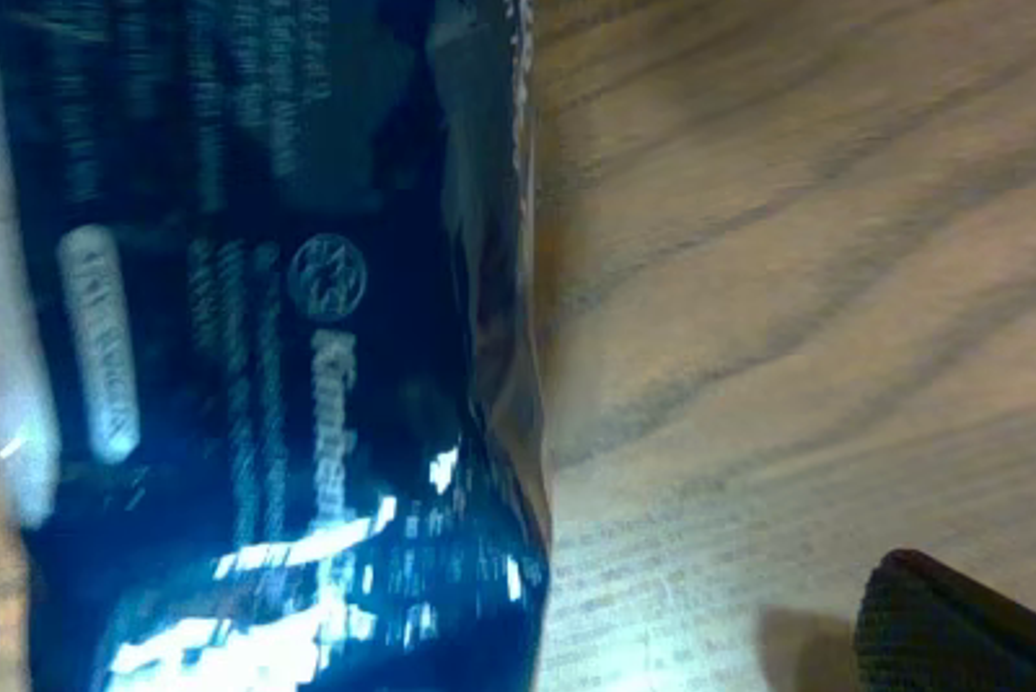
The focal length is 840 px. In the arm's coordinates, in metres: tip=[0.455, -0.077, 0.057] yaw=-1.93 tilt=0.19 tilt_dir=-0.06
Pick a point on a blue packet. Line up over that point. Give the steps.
Blue packet: pixel (236, 24)
Where the gripper would land: (426, 622)
Offset right in the picture ≈ -0.018 m
Offset up in the picture ≈ 0.064 m
Picture right, in the arm's axes = (cos(yaw), sin(yaw)) = (cos(-1.93), sin(-1.93)) = (-0.352, -0.936)
Picture up, in the arm's axes = (-sin(yaw), cos(yaw)) = (0.936, -0.352)
Move = offset right × picture right + offset up × picture up = -0.018 × (-0.352, -0.936) + 0.064 × (0.936, -0.352) = (0.066, -0.006) m
Goal = tip + move = (0.455, -0.077) + (0.066, -0.006) = (0.521, -0.083) m
Distance to move = √(0.066² + (-0.006)²) = 0.066 m
Lined up before the move (within 0.02 m)? 0.066 ≥ 0.02, so no
